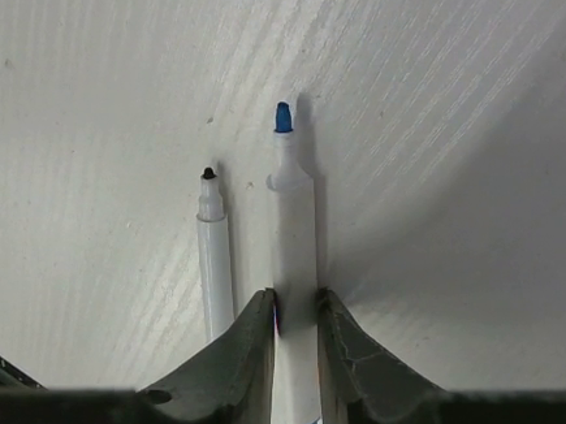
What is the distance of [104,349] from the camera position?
204 millimetres

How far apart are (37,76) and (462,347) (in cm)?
14.7

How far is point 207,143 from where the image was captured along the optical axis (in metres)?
0.14

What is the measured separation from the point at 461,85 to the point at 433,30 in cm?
1.3

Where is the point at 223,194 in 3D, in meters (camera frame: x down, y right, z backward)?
(-0.005, -0.017, -0.146)

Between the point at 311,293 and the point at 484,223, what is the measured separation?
51 millimetres

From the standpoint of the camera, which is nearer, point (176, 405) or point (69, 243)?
point (176, 405)

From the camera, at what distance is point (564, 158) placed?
4.19 inches

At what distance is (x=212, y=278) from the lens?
15.4 centimetres

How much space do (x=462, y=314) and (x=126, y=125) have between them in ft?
0.35

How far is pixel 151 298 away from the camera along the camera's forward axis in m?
0.18

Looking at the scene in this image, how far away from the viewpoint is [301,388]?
0.510ft

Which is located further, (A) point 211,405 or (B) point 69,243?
(B) point 69,243

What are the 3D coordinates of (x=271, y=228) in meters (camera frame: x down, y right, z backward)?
(0.005, -0.003, -0.137)

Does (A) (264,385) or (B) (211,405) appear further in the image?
(A) (264,385)

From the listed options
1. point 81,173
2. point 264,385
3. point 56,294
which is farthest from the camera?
point 56,294

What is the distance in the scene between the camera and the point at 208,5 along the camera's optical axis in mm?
124

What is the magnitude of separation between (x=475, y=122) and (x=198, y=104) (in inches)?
2.76

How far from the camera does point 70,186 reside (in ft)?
0.56

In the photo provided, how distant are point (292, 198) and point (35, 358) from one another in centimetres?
16.6

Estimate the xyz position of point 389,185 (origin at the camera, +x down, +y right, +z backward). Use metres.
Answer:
(-0.006, 0.026, -0.125)

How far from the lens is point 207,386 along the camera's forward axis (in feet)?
0.26

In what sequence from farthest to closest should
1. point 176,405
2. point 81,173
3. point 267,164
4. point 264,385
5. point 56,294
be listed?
1. point 56,294
2. point 81,173
3. point 267,164
4. point 264,385
5. point 176,405
